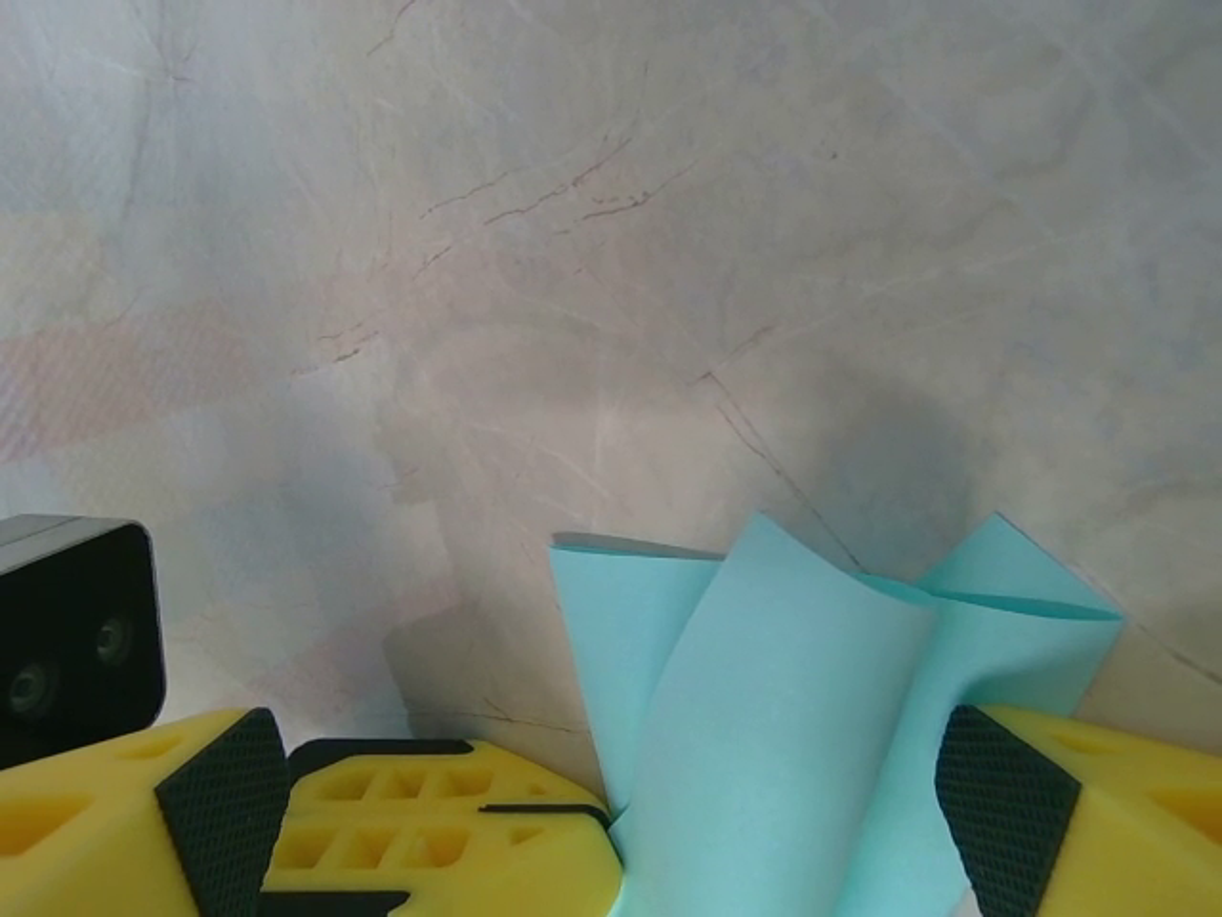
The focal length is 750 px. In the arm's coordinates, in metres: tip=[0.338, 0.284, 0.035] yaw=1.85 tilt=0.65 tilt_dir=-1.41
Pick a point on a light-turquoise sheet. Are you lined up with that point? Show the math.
Light-turquoise sheet: pixel (770, 692)
Where the gripper would land, going straight down: (712, 648)
Gap right in the image ≈ 0.011 m
Gap up in the image ≈ -0.002 m
Image right, in the arm's axes = (cos(yaw), sin(yaw)) = (cos(1.85), sin(1.85)) = (-0.276, 0.961)
Image up, in the arm's axes = (-sin(yaw), cos(yaw)) = (-0.961, -0.276)
Move = gap right * image right + gap up * image up = 0.011 * (-0.276, 0.961) + (-0.002) * (-0.961, -0.276) = (-0.001, 0.011) m
Target = tip + move = (0.338, 0.284) + (-0.001, 0.011) = (0.337, 0.295) m
Distance to move = sqrt((-0.001)^2 + 0.011^2) = 0.011 m
Lined up (within 0.02 m)? 0.011 < 0.02, so yes
